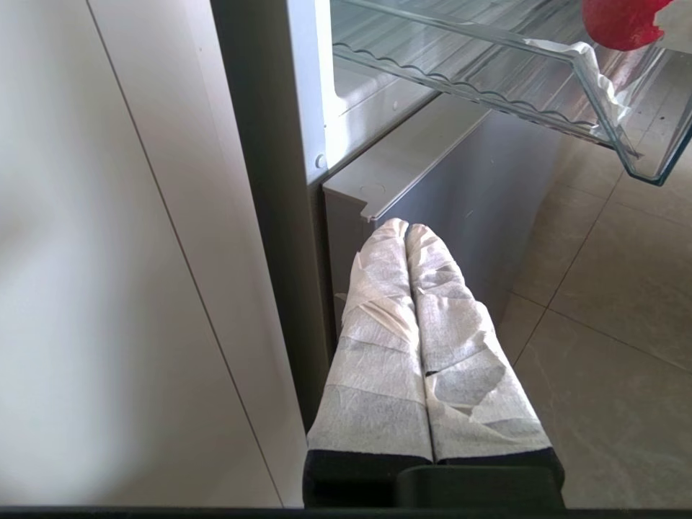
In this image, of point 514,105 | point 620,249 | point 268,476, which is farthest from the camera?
point 620,249

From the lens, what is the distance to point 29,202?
0.767 ft

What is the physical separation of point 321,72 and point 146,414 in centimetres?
28.8

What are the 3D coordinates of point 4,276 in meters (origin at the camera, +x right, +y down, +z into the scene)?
(-0.176, 0.009, 0.249)

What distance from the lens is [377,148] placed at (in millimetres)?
388

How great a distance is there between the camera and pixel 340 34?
1.326 feet

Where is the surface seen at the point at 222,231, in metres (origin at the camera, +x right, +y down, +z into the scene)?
(-0.079, -0.018, 0.305)

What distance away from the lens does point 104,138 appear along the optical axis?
0.235 m

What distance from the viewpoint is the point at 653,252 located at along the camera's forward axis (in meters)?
1.390

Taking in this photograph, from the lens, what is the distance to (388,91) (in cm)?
39.8

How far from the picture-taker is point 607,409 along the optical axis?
41.53 inches

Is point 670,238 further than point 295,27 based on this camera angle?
Yes

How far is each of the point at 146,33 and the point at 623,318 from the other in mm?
1339

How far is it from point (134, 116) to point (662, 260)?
1.540 m

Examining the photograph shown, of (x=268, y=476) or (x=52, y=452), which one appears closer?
(x=52, y=452)

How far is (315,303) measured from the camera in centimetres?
43.1

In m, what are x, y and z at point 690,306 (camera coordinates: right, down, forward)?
(0.935, 0.128, 1.239)

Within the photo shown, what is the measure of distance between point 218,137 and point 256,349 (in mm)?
195

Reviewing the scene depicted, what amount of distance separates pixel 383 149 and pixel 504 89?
0.338 feet

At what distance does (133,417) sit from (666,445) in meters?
1.094

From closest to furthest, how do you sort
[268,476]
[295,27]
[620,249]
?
[295,27] < [268,476] < [620,249]

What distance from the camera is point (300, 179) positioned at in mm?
351

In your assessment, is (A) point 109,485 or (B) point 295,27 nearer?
(B) point 295,27
